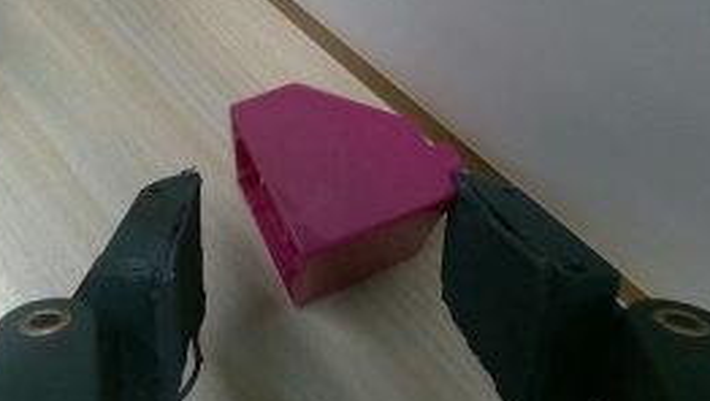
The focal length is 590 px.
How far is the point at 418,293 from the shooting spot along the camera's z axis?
0.412 ft

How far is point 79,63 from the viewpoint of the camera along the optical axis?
13.9 cm

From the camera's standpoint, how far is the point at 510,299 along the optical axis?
0.081 metres

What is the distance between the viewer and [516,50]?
0.330 ft

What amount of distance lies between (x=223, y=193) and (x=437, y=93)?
0.167ft

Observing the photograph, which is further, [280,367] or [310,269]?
[280,367]

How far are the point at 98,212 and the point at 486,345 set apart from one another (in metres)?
0.085

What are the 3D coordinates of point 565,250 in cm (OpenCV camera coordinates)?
(2.5, 0.6, 7.7)

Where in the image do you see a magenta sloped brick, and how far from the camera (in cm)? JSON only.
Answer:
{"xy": [329, 201], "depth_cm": 8.3}

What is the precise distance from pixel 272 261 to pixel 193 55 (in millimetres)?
58

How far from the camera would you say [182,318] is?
75mm

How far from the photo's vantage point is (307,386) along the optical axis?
0.115 meters

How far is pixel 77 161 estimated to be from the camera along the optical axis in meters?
0.128

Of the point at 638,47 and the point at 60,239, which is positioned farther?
the point at 60,239

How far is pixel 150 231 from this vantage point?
76 millimetres

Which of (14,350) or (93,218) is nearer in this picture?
(14,350)

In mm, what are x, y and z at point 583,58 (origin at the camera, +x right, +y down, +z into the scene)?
(34, -21, 92)
